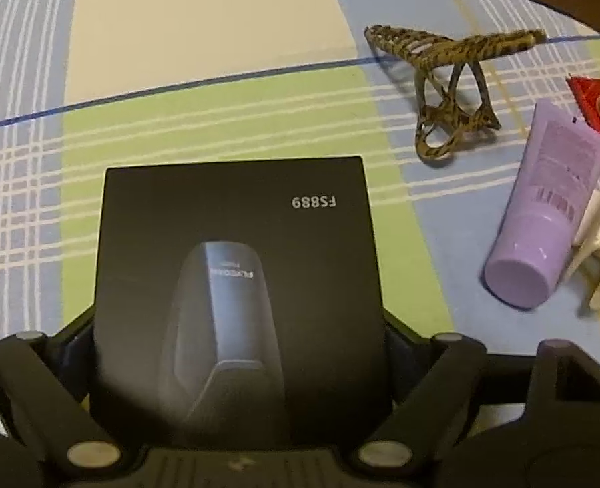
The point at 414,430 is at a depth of 7 cm.
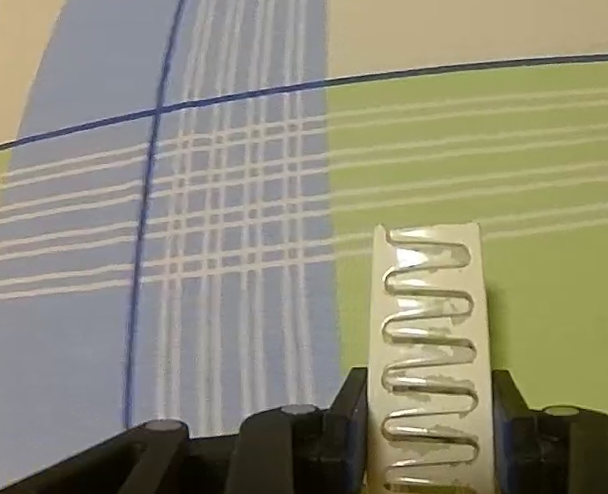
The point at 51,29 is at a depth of 29 cm.
